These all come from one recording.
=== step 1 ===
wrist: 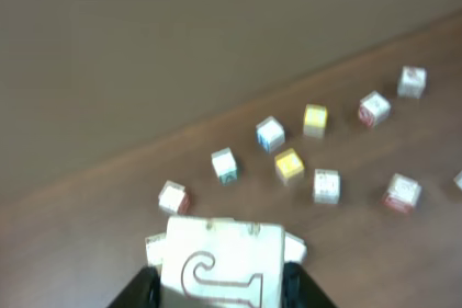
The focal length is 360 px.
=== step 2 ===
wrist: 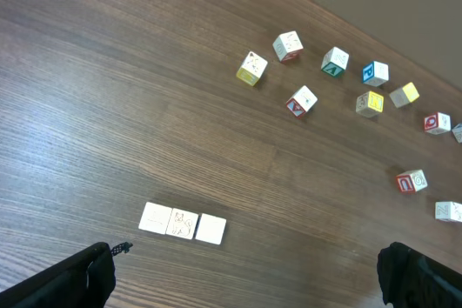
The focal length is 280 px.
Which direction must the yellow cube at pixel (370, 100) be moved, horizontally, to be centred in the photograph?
left

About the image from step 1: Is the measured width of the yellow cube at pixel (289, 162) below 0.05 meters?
yes

